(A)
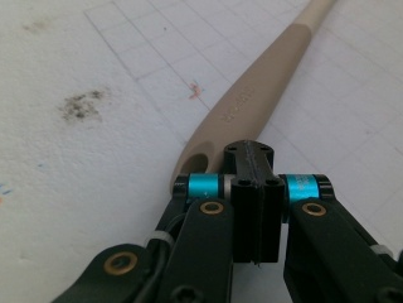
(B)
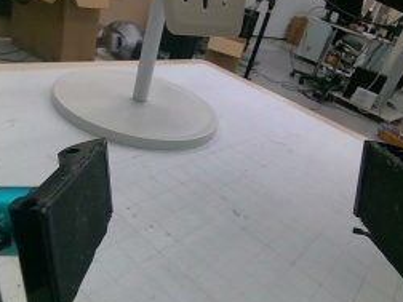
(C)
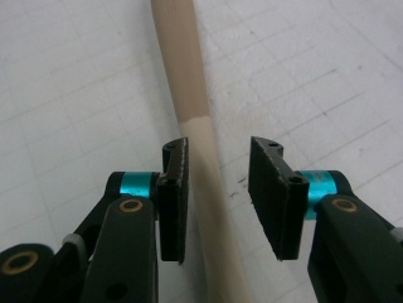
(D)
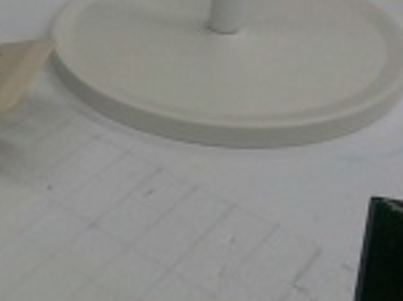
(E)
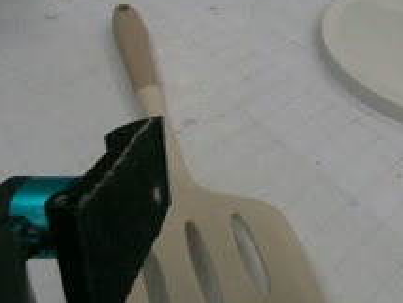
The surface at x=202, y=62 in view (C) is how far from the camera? 15.5 cm
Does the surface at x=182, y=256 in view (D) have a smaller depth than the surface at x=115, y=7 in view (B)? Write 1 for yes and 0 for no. 1
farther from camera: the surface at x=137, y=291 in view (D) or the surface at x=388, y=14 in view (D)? the surface at x=388, y=14 in view (D)
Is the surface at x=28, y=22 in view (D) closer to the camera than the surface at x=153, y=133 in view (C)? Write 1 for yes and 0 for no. 0
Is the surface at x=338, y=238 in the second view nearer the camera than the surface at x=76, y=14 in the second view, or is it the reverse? the surface at x=338, y=238 in the second view
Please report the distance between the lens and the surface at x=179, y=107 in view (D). 29.3 cm
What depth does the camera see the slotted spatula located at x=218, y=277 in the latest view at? 17.0 cm
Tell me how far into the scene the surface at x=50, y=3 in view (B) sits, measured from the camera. 209.2 cm
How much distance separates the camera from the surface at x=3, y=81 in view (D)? 24.5 cm
